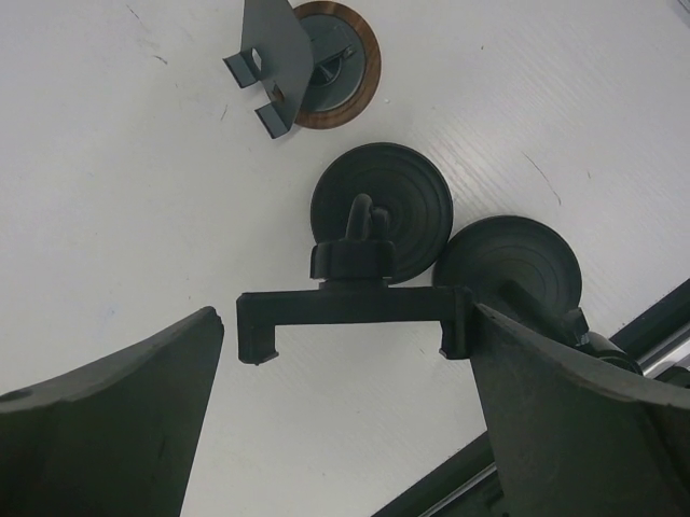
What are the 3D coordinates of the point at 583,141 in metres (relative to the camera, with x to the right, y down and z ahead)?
(0.179, -0.092, 0.314)

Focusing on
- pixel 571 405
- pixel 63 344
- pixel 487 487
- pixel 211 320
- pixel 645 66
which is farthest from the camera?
pixel 63 344

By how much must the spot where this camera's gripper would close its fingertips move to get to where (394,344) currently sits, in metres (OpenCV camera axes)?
(0.042, 0.050, 0.208)

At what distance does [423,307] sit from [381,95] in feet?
0.802

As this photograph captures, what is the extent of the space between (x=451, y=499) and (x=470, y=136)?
1.034 ft

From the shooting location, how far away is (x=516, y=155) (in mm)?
322

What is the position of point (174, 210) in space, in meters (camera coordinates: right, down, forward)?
(-0.149, -0.046, 0.363)

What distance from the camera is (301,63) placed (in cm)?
23.9

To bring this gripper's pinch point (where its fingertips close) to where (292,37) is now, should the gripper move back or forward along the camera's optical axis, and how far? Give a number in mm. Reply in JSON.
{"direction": "forward", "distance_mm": 82}

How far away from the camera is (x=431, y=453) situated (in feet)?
1.214

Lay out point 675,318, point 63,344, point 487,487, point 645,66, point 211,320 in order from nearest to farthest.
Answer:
point 211,320
point 645,66
point 675,318
point 487,487
point 63,344

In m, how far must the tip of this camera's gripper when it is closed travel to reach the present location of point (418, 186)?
0.199

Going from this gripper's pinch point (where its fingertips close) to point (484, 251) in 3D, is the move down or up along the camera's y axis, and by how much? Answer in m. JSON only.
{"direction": "up", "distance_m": 0.027}

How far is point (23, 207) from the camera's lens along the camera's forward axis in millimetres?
379

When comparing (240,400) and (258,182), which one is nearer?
(258,182)

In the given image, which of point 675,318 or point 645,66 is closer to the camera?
point 645,66

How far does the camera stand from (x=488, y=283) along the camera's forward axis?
324mm

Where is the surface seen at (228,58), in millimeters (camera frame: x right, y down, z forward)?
(-86, -150, 304)

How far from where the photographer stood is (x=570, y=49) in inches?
12.03

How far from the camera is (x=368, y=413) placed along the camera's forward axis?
1.216ft

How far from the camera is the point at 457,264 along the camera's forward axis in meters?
0.328

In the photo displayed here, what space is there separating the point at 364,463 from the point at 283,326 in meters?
0.145

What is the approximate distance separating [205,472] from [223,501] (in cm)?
3.4

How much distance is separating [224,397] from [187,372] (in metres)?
0.291

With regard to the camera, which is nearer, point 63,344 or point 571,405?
point 571,405

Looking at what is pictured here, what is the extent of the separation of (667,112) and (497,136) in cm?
12.1

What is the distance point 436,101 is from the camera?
32.3 centimetres
